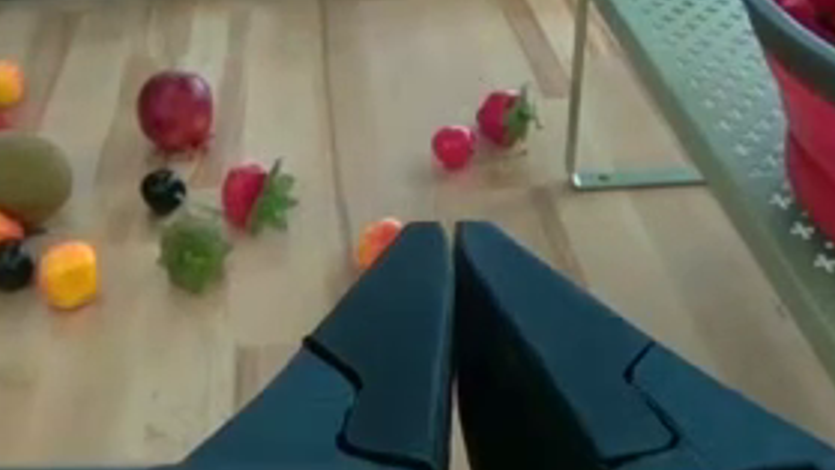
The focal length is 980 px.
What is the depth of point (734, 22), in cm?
43.9
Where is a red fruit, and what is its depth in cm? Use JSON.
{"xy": [175, 100], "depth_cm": 58.2}
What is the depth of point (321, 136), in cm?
60.9
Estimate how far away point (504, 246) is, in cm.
9.8
